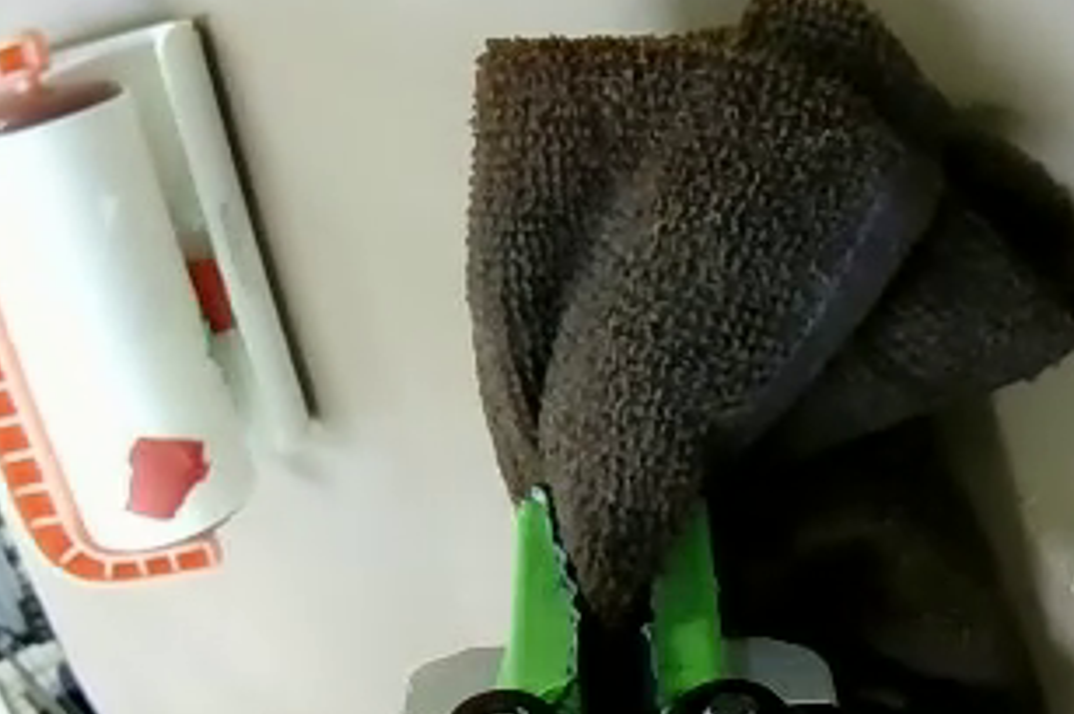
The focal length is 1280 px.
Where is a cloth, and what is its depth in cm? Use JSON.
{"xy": [746, 281], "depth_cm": 11.8}
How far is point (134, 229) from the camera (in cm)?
27.1
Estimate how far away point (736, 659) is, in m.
0.11
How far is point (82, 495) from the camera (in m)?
0.28
